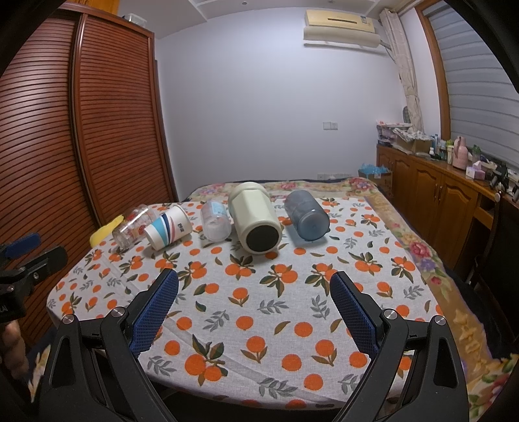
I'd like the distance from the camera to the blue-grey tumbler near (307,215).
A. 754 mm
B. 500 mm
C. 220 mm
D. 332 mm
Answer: D
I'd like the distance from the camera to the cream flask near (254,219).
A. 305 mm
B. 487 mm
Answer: A
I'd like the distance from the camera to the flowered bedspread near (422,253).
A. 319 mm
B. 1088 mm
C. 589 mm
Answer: C
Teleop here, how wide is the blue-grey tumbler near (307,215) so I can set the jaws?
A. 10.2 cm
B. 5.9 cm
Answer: B
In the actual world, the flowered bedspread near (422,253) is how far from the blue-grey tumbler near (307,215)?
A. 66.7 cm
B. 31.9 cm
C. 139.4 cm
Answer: A
